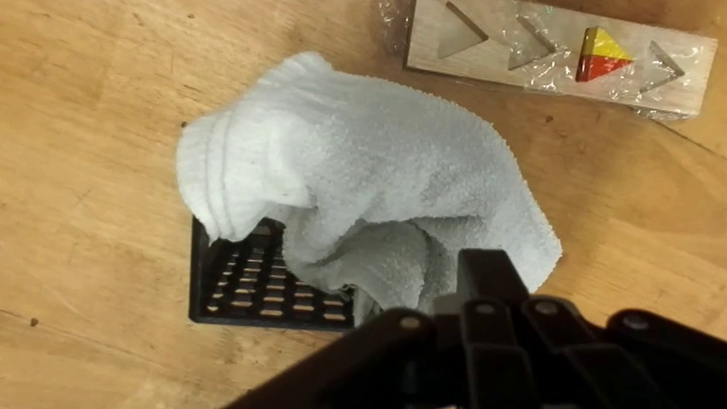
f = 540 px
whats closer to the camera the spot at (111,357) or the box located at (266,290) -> That would be the box located at (266,290).
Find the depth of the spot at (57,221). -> Somewhere near 36.2 centimeters.
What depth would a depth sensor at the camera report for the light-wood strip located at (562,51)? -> It's about 35.5 centimeters away.
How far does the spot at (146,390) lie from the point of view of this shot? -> 39.1 centimeters, roughly.
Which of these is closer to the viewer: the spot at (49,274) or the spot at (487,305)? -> Closer: the spot at (487,305)
